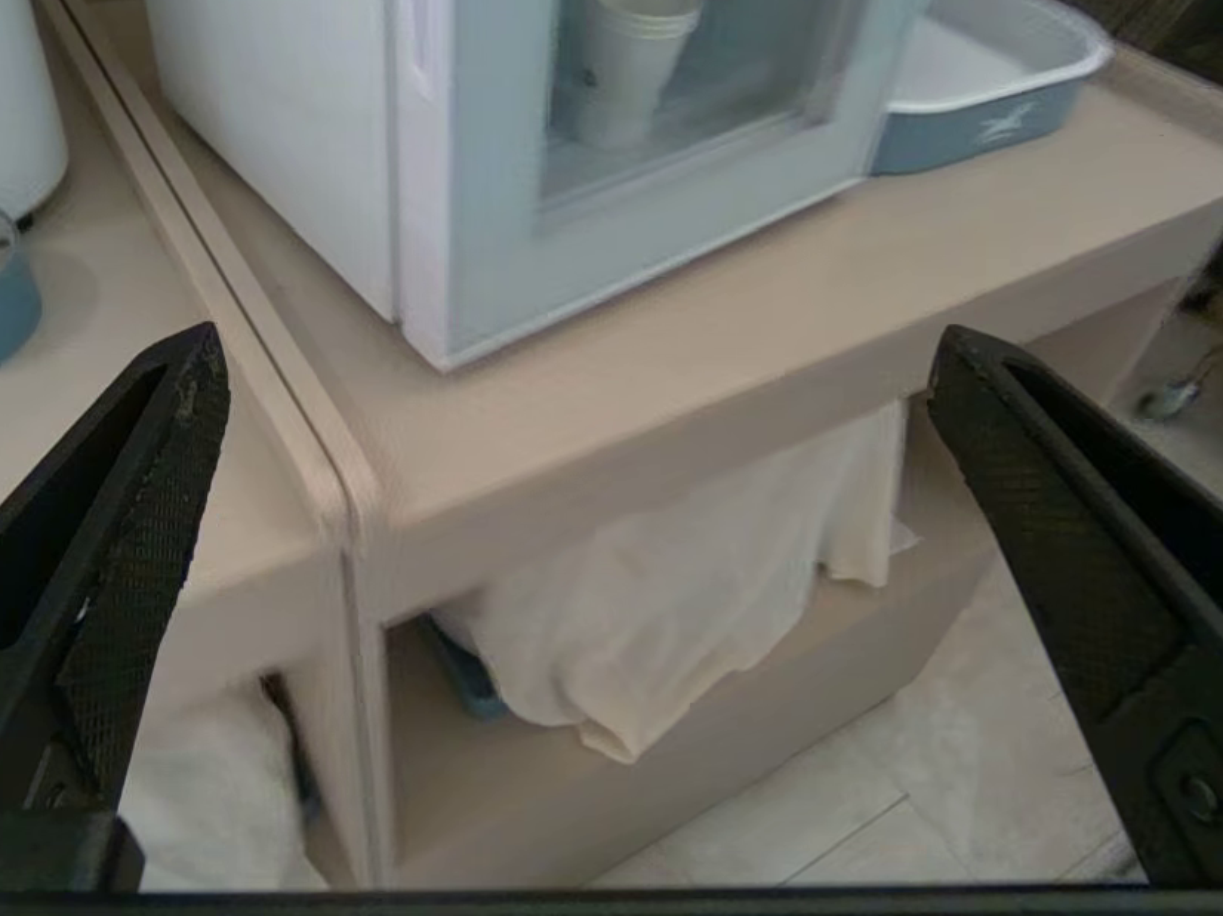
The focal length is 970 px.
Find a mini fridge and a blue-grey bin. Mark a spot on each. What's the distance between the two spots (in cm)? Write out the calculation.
Mini fridge: at (530, 55), depth: about 43.6 cm
Blue-grey bin: at (1004, 55), depth: about 90.7 cm
Difference across the image: about 49.5 cm
Depth difference = 90.7 - 43.6 = 47.1 cm
Distance = sqrt(difference across the image^2 + depth difference^2) = sqrt(49.5^2 + 47.1^2) = 68.3 cm
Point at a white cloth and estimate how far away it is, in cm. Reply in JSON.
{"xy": [655, 610], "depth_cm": 90.1}
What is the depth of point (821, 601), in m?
1.05
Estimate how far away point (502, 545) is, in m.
0.55
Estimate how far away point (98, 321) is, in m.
0.56
